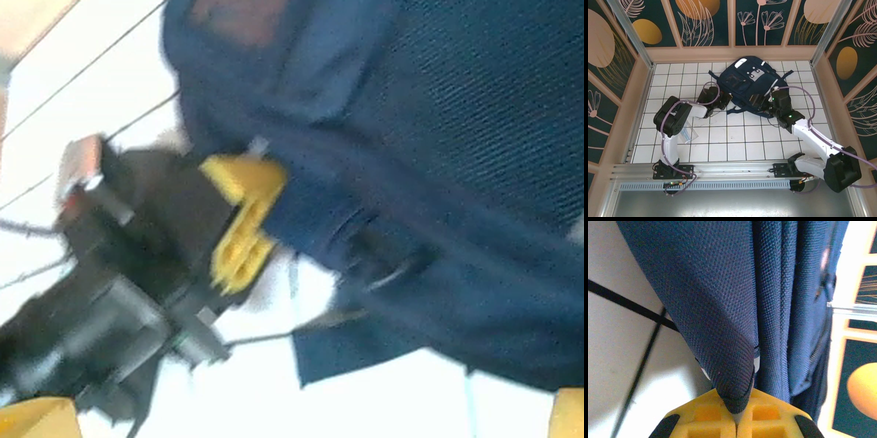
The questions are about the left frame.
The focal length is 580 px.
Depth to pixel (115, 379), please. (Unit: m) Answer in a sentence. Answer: The depth of pixel (115, 379) is 0.268 m.
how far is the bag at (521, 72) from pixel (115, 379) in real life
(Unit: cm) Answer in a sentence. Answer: The actual distance between pixel (115, 379) and the bag at (521, 72) is close to 21.3 cm.
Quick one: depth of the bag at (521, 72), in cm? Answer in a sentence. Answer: The distance from the camera to the bag at (521, 72) is 18.8 cm.
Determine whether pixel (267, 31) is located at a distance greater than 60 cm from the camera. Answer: no
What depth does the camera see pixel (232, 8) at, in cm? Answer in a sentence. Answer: Pixel (232, 8) has a depth from the camera of 31.4 cm.
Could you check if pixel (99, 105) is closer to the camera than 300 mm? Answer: no
